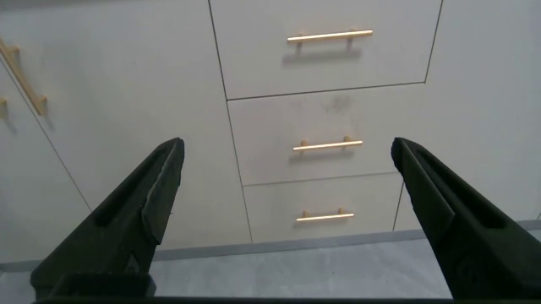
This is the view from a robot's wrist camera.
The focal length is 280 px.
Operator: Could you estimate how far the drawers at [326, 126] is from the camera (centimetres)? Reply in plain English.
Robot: The drawers at [326, 126] sits 61.4 cm from the camera.
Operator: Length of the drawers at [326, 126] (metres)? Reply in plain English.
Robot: Based on the photo, the length of the drawers at [326, 126] is estimated at 0.416 m.
